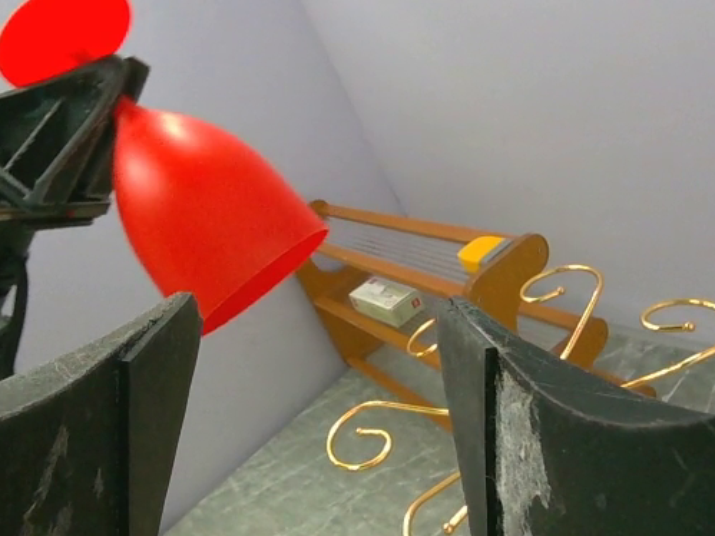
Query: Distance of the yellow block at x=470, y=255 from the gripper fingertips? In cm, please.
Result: 43.7
